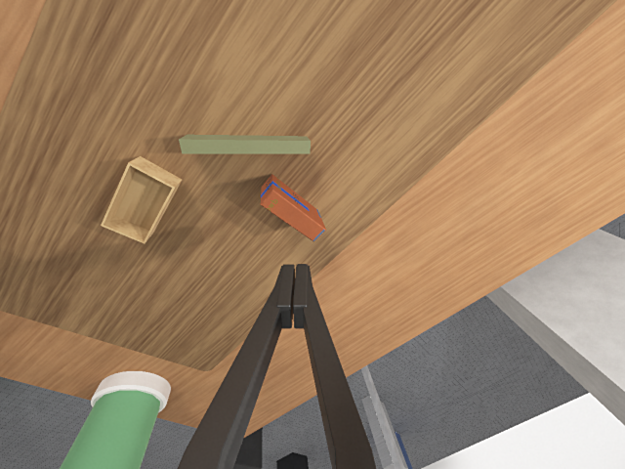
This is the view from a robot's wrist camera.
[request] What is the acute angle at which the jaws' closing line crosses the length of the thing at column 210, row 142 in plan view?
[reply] 2 deg.
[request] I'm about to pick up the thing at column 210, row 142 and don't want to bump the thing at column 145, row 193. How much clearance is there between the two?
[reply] 0.029 m.
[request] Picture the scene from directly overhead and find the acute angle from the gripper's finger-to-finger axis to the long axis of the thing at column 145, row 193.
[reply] 52 deg.
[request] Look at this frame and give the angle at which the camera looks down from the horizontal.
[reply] 58 deg.
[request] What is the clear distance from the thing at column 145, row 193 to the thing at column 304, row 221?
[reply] 0.067 m.
